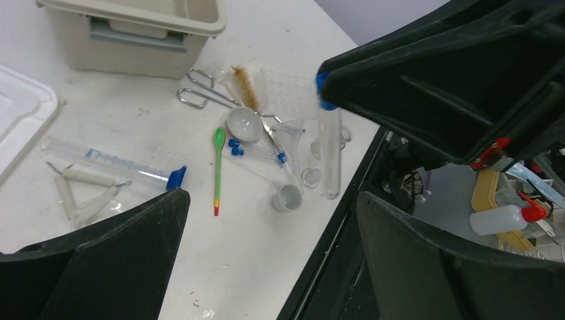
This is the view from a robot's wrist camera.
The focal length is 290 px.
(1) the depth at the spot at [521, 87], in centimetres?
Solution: around 12.0 cm
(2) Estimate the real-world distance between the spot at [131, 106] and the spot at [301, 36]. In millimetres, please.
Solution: around 437 mm
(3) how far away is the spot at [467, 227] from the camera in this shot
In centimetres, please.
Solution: around 72.6 cm
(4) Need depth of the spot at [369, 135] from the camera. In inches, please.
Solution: around 26.5 in
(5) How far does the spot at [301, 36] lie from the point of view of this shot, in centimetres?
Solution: around 69.0 cm
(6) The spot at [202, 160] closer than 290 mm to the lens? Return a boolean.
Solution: false
